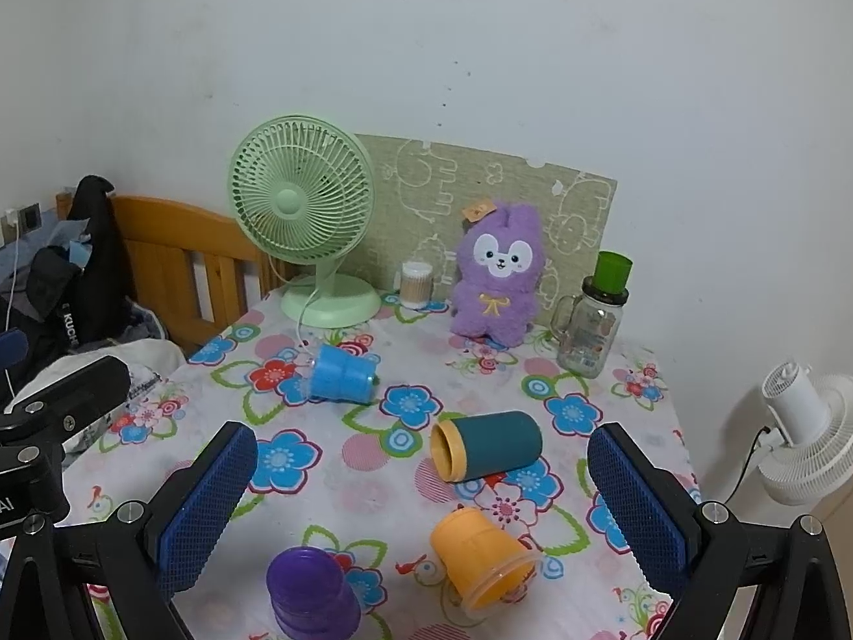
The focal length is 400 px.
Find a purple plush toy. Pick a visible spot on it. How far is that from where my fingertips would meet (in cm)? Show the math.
Where the fingertips would meet: pixel (424, 423), depth ≈ 12.9 cm
Purple plush toy: pixel (502, 250), depth ≈ 60.2 cm
Ahead = object depth - fingertip depth = 60.2 - 12.9 = 47.3 cm
Right of the fingertips ≈ 12.3 cm
Down from the fingertips ≈ -13.2 cm
Distance = √(ahead² + right² + down²) = √(47.3² + 12.3² + (-13.2)²) = 50.6 cm
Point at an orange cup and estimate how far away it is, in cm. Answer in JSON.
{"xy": [487, 564], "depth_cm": 24.8}
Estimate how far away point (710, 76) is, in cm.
44.0
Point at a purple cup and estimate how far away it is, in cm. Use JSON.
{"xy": [314, 601], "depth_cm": 19.5}
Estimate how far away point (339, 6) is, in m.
0.54
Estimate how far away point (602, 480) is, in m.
0.10
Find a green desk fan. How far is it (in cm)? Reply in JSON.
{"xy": [300, 185], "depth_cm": 48.1}
